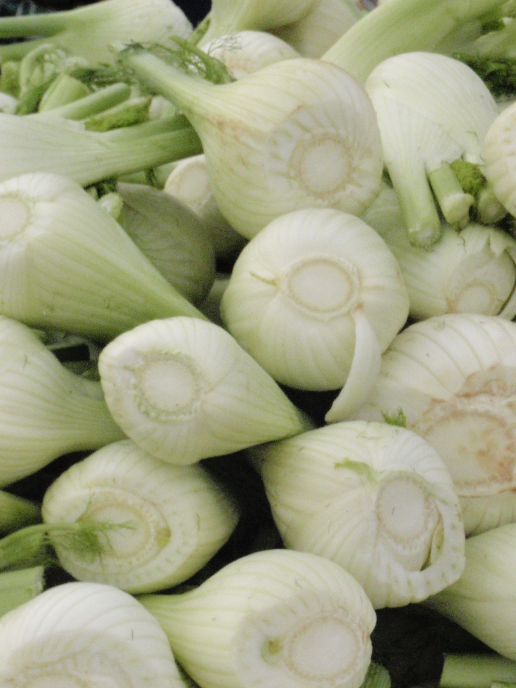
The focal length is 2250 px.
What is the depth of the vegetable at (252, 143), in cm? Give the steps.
Endpoints: (125, 59), (376, 195)
True span: about 16.0 cm
Apparent span = sqrt((376 - 125)^2 + (195 - 59)^2) = 285 px
Distance = focal length * true span / apparent span = 2250 * 16.0 / 285 = 126.3 cm
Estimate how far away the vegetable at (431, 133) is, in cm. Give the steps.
Endpoints: (390, 57), (436, 241)
True span: about 9.8 cm
Apparent span = sqrt((436 - 390)^2 + (241 - 57)^2) = 190 px
Distance = focal length * true span / apparent span = 2250 * 9.8 / 190 = 116.1 cm
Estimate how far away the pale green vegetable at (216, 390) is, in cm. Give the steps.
Endpoints: (113, 418), (268, 374)
True span: about 8.3 cm
Apparent span = sqrt((268 - 113)^2 + (418 - 374)^2) = 161 px
Distance = focal length * true span / apparent span = 2250 * 8.3 / 161 = 116.0 cm
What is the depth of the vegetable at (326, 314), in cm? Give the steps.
Endpoints: (236, 260), (379, 373)
True span: about 9.6 cm
Apparent span = sqrt((379 - 236)^2 + (373 - 260)^2) = 182 px
Distance = focal length * true span / apparent span = 2250 * 9.6 / 182 = 118.7 cm
